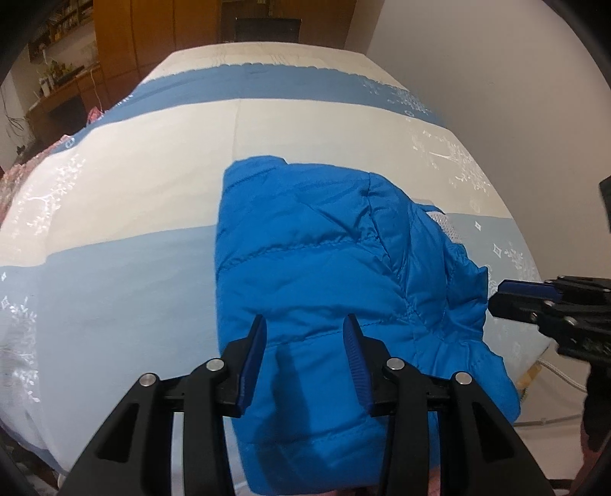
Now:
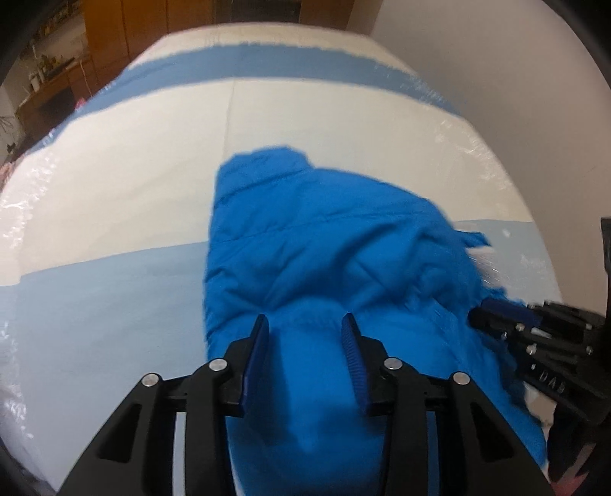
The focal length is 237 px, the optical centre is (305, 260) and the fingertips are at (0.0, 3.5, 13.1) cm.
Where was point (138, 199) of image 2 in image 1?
[162, 194]
